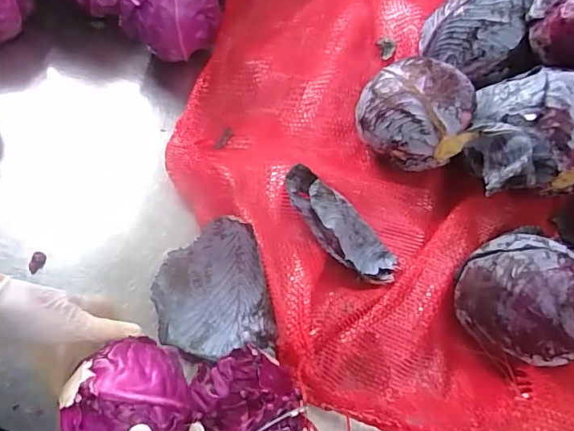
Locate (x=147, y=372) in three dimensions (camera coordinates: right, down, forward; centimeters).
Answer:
(-10.6, 11.9, 32.6)

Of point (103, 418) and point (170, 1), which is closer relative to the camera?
point (103, 418)

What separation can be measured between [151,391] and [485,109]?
0.426 meters

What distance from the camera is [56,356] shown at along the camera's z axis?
0.396 meters

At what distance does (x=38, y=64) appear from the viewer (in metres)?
0.553

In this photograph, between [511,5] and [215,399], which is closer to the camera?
[215,399]

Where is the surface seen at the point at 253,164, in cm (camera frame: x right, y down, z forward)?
(-4.0, -5.7, 50.8)

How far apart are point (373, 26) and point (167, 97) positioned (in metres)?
0.286

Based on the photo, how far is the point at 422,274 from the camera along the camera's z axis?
44.9 centimetres

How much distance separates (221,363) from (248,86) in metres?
0.341

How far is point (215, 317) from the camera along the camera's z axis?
441mm

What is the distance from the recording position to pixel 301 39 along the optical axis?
1.979 ft

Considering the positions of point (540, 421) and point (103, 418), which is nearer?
point (103, 418)

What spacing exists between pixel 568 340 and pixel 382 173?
0.246 metres

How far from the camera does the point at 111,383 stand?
308mm

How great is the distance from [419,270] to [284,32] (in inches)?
14.07

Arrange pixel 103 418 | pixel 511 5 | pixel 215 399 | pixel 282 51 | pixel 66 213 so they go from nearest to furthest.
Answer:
pixel 103 418 → pixel 215 399 → pixel 511 5 → pixel 282 51 → pixel 66 213

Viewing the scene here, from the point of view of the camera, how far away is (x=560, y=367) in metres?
0.407

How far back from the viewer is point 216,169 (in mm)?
464

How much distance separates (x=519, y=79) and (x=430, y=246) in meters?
0.190

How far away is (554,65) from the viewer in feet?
1.576

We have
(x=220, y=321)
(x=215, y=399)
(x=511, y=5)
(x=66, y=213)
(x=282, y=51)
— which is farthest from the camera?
(x=66, y=213)

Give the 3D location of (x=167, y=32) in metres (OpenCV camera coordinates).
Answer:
(-0.135, -0.202, 0.494)
